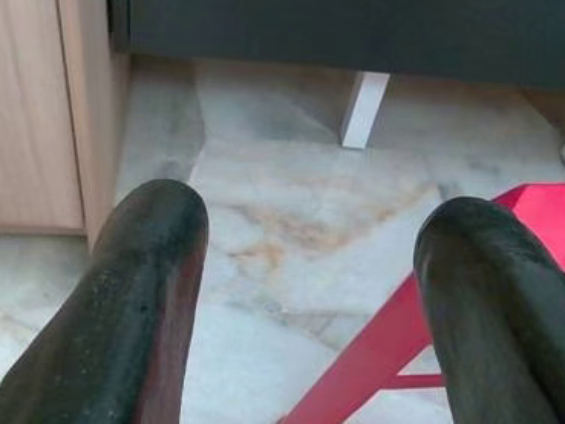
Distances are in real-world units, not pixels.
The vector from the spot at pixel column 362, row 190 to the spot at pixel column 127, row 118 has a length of 36.4 cm.
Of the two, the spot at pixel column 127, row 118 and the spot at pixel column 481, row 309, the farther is the spot at pixel column 127, row 118.
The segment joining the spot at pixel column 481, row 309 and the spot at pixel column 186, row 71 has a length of 100.0 cm.
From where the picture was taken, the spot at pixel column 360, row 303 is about 79.1 cm away.
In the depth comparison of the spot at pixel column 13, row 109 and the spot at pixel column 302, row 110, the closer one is the spot at pixel column 13, row 109.
